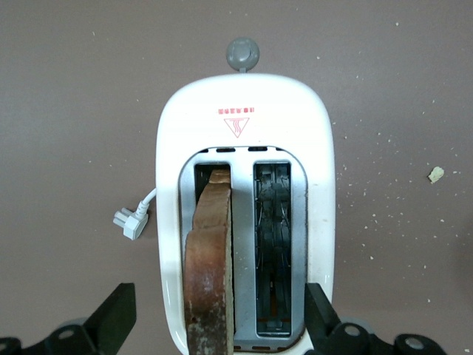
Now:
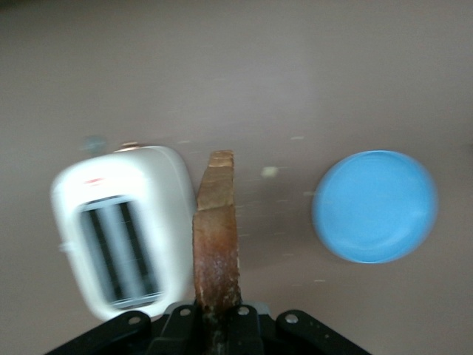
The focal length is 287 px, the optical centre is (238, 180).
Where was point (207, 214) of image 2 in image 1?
moved
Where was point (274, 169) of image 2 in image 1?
[443, 172]
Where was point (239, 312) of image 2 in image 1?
on the gripper
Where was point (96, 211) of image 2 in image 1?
[222, 167]
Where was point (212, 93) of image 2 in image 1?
[383, 42]
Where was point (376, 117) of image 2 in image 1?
out of view
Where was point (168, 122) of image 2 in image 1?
[308, 72]
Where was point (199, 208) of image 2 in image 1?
moved
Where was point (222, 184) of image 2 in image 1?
moved
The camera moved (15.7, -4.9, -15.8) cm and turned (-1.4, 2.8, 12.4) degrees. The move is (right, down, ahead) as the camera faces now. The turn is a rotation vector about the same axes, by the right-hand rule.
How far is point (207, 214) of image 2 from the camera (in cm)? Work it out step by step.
Match in image 1: it moved, so can't triangulate
Depth by eye ≈ 12.3 cm
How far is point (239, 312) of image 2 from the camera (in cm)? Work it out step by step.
Match in image 1: it moves with the camera, so can't triangulate
Depth by eye ≈ 11.7 cm
